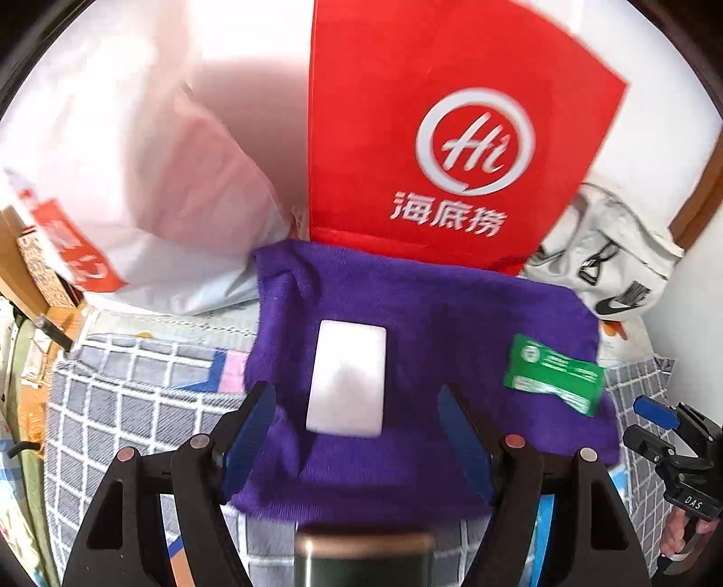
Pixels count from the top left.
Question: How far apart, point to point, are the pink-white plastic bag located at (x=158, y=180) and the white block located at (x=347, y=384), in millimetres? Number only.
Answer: 169

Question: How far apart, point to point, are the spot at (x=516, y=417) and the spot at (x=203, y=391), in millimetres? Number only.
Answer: 274

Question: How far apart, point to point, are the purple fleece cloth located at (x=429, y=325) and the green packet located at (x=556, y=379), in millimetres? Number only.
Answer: 148

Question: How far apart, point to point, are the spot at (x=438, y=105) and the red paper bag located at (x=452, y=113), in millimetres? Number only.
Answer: 11

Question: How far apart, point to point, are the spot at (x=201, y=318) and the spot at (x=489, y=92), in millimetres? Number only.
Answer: 285

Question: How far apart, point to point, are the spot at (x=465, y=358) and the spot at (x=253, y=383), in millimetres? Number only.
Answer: 180

